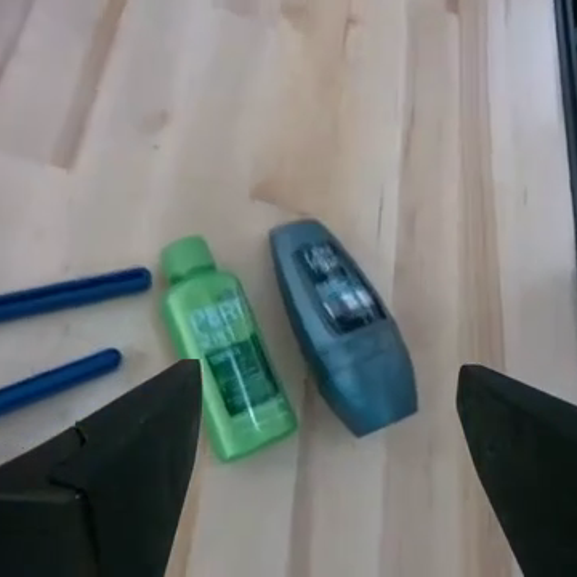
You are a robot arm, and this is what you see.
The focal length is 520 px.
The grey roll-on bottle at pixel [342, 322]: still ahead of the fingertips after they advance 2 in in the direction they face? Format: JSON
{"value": true}

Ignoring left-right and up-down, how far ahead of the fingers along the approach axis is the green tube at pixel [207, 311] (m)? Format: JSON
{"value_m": 0.112}

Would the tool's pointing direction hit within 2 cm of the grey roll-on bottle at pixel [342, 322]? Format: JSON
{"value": false}

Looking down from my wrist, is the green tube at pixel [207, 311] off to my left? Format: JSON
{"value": true}

